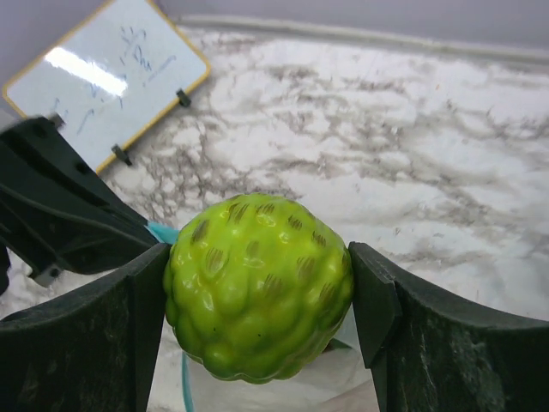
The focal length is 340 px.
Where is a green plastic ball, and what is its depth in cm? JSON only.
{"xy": [258, 276], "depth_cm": 11.4}
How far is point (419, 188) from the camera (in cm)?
42.8
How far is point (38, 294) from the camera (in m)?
0.53
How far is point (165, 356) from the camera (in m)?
0.43
